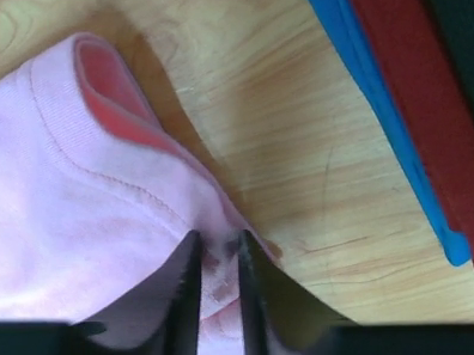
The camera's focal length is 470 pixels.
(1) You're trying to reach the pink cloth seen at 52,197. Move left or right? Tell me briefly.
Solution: For the pink cloth seen at 52,197, it's left.
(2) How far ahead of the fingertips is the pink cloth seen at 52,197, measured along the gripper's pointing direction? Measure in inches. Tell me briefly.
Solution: 0.4 inches.
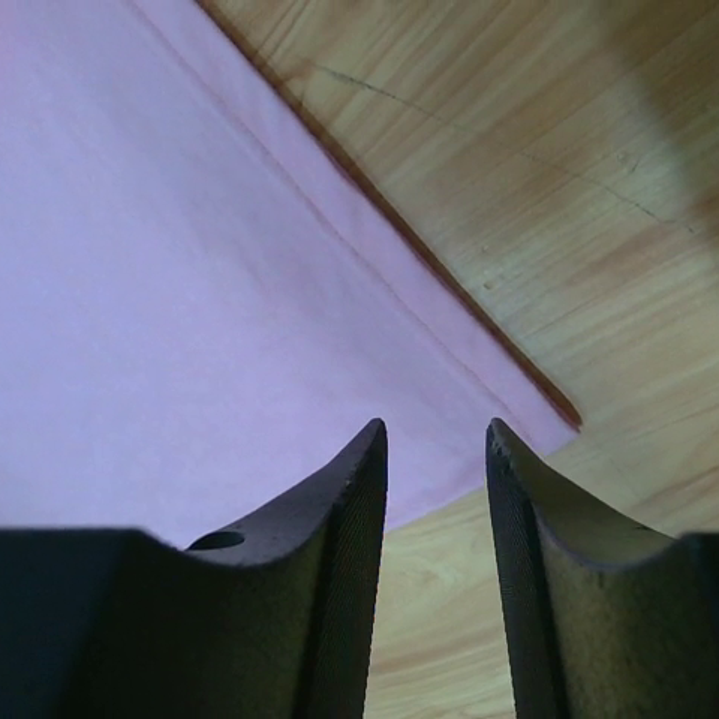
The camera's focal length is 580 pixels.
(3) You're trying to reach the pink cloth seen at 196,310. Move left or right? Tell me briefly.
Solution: For the pink cloth seen at 196,310, it's left.
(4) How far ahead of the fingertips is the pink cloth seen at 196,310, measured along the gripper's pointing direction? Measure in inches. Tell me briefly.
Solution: 3.3 inches.
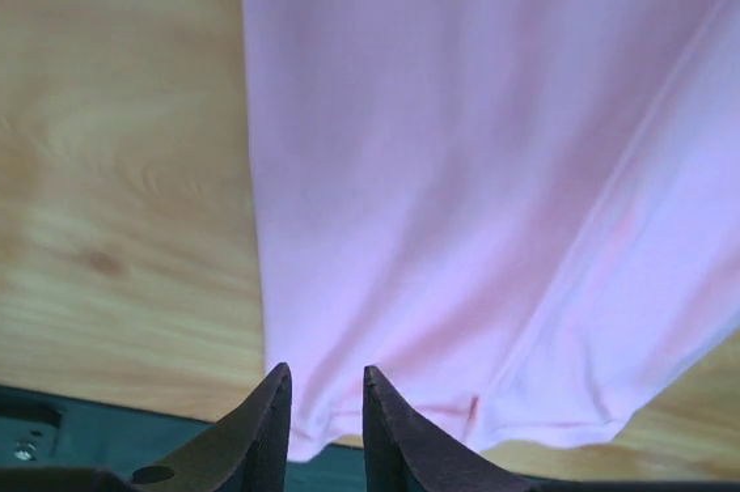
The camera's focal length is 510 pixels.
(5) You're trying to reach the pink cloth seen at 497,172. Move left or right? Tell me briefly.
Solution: For the pink cloth seen at 497,172, it's right.
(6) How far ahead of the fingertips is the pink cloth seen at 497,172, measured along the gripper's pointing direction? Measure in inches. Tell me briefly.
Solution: 2.2 inches.
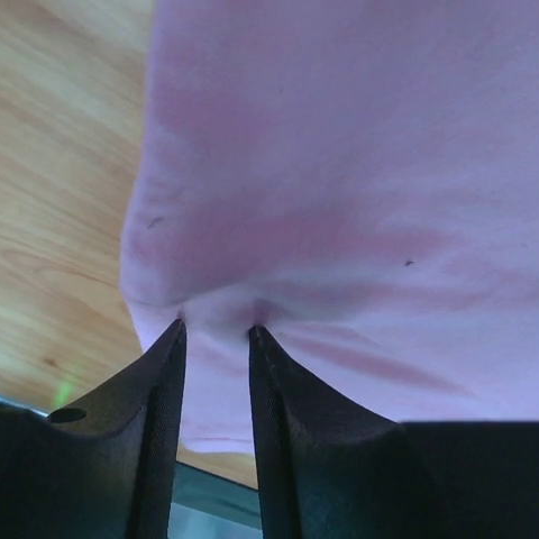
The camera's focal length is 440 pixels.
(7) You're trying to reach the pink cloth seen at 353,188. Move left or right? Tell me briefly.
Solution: For the pink cloth seen at 353,188, it's right.
